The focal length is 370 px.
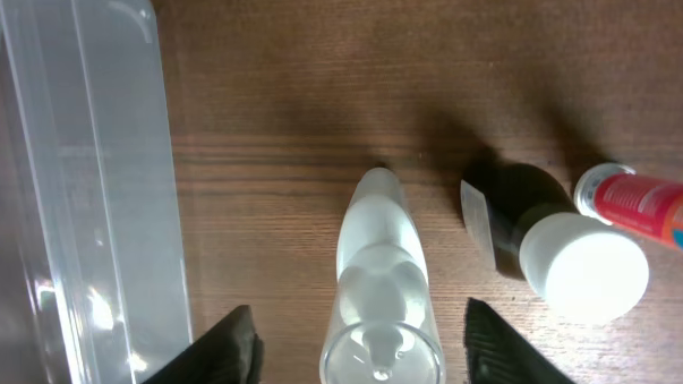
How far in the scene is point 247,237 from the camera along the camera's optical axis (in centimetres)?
23.4

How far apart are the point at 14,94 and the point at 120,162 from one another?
0.080 meters

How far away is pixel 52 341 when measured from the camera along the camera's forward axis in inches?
10.39

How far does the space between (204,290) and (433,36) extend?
8.31 inches

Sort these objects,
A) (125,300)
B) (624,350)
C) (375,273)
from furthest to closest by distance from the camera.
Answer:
1. (125,300)
2. (624,350)
3. (375,273)

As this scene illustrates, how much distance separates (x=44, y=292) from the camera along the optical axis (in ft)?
0.844

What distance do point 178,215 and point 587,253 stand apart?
219 millimetres

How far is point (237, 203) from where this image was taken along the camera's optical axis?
9.07 inches

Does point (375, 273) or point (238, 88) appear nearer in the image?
point (375, 273)

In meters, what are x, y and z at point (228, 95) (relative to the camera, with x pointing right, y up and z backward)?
(-0.067, 0.057, -0.218)

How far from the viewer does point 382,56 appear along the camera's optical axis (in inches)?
8.08

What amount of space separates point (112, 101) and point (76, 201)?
0.072 m

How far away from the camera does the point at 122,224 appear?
24.1 cm

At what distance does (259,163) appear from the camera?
0.224 metres

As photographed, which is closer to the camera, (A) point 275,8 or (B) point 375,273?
(B) point 375,273

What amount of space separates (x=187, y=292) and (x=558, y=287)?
0.221 m

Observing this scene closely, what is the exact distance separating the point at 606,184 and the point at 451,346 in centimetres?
13.1

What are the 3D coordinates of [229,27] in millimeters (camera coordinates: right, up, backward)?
(-64, 95, -211)

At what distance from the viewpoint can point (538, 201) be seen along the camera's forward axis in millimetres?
133

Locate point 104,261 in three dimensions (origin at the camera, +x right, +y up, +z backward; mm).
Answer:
(-160, -47, -247)

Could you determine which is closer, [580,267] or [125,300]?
[580,267]

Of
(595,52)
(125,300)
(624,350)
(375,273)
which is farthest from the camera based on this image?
(125,300)

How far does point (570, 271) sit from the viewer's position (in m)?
0.105
